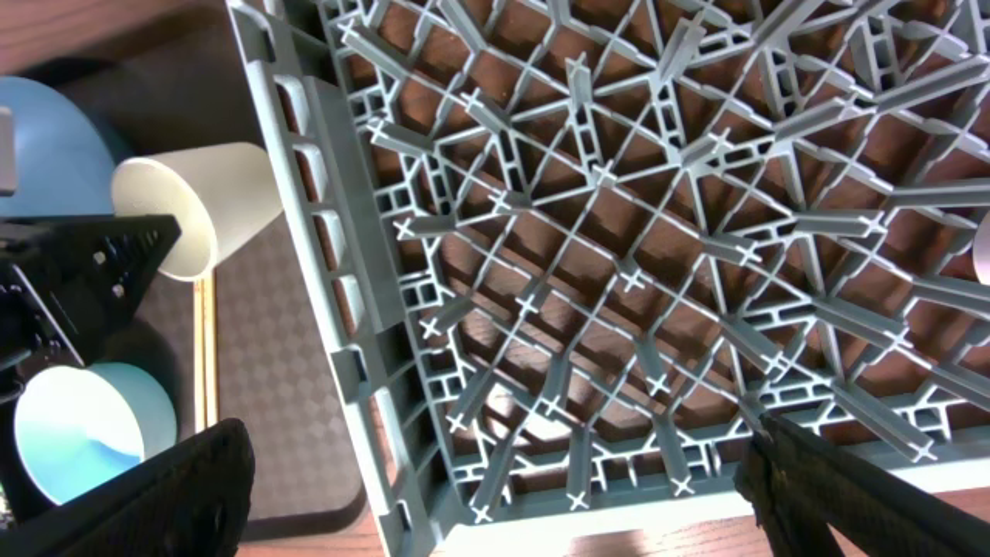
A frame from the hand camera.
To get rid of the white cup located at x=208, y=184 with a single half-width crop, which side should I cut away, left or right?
Left
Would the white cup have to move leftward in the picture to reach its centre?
No
